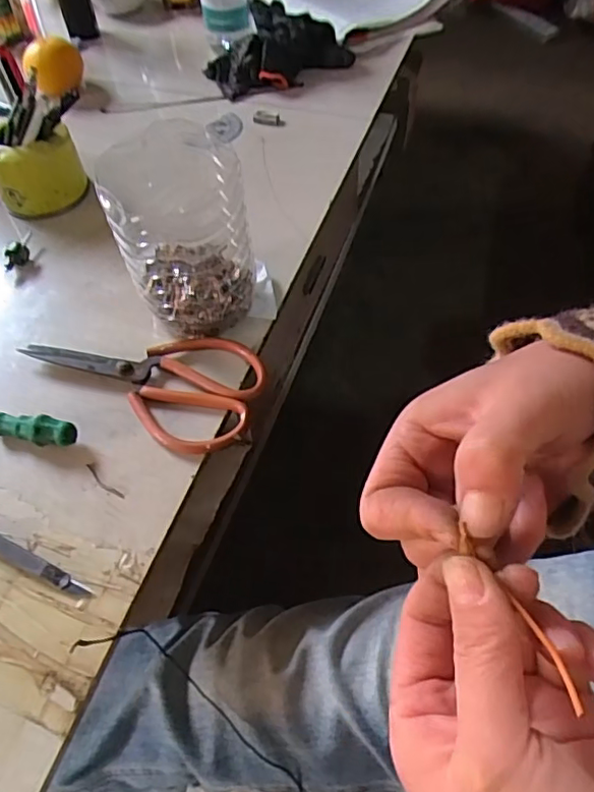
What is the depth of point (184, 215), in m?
0.423
